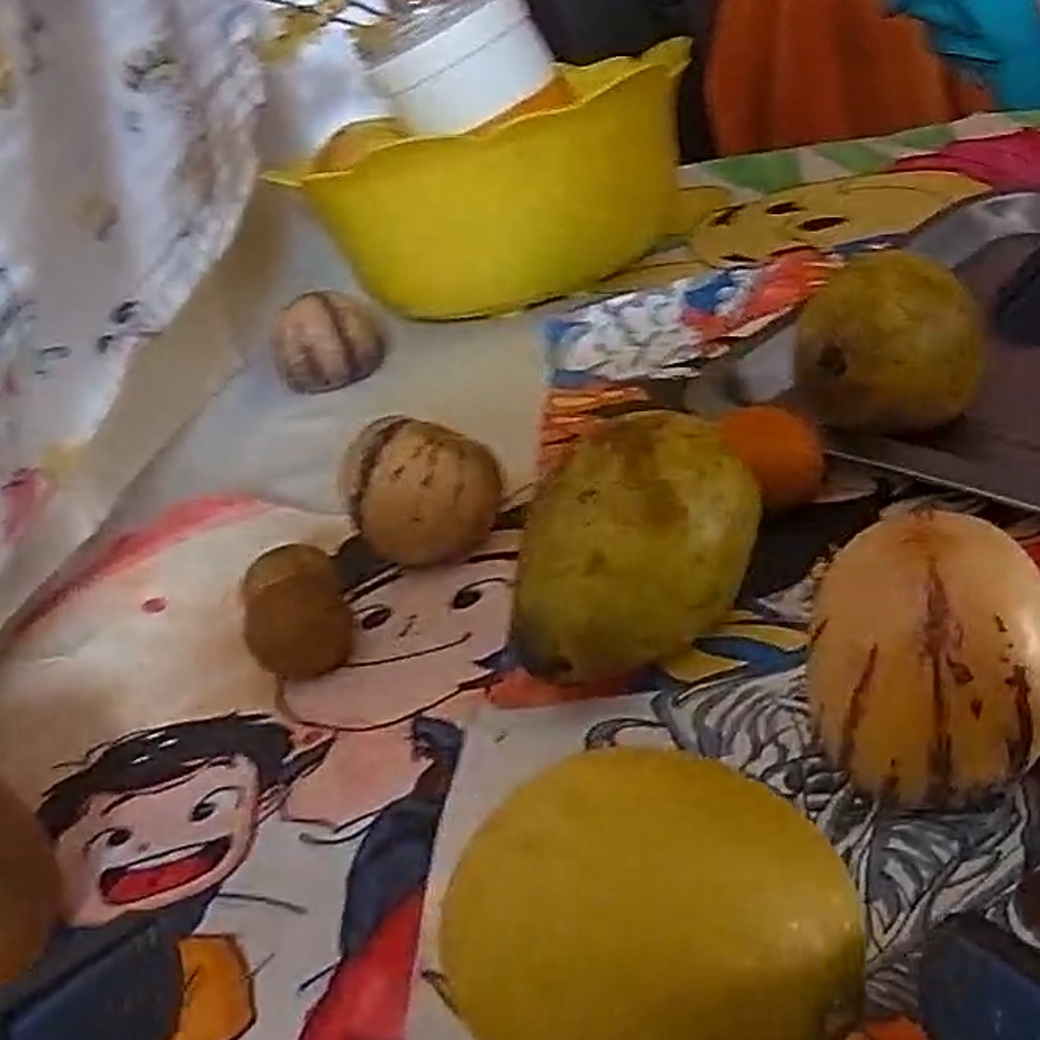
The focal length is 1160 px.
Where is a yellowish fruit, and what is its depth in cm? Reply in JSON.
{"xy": [936, 632], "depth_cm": 18.3}
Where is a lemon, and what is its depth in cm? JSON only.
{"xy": [649, 942], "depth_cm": 14.1}
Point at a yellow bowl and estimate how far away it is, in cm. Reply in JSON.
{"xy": [510, 216], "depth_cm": 49.3}
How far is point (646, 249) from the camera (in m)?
0.55
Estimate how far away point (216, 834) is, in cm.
26.3
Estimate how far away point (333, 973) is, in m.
0.21
